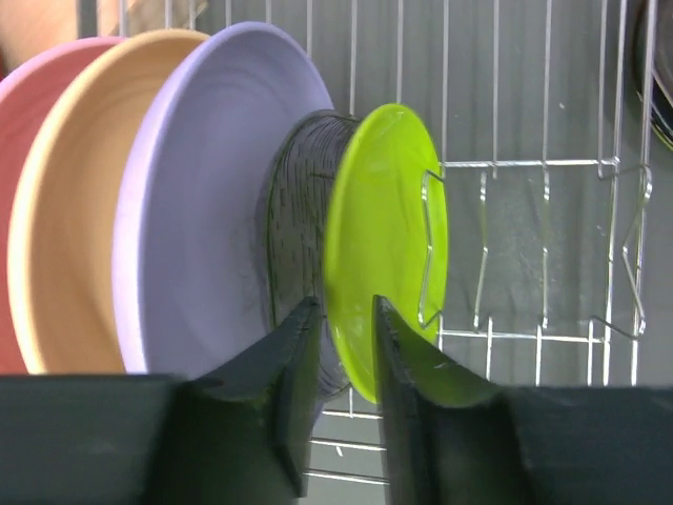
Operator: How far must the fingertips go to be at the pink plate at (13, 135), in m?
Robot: 0.124 m
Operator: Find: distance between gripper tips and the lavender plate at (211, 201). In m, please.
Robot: 0.059 m
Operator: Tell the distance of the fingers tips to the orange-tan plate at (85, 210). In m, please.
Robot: 0.092 m
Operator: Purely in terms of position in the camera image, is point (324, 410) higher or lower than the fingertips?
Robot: lower
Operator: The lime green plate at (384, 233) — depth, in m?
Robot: 0.181 m
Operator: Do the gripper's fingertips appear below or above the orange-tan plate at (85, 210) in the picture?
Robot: below
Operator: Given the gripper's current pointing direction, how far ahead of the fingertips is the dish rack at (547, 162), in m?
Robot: 0.139 m
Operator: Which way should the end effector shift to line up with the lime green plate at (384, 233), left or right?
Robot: right
